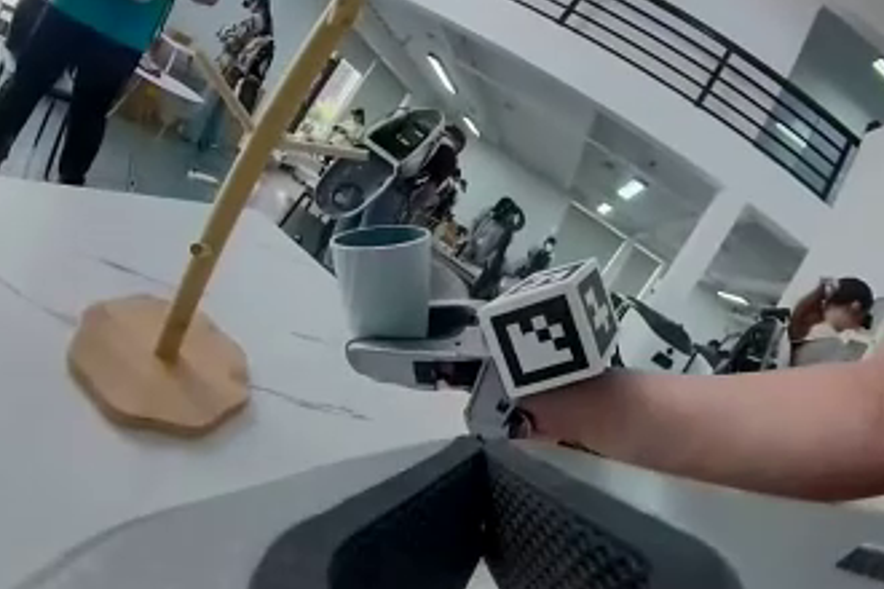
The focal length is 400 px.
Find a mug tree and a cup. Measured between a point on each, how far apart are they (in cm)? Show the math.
Mug tree: pixel (194, 266), depth ≈ 26.9 cm
Cup: pixel (381, 277), depth ≈ 28.9 cm
Difference across the image ≈ 14.5 cm
Depth difference = 28.9 - 26.9 = 2.0 cm
Straight-line distance = sqrt(difference across the image^2 + depth difference^2) = sqrt(14.5^2 + 2.0^2) = 14.6 cm
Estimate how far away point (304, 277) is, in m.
0.609
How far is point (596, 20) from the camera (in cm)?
356.3
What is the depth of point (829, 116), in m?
3.128
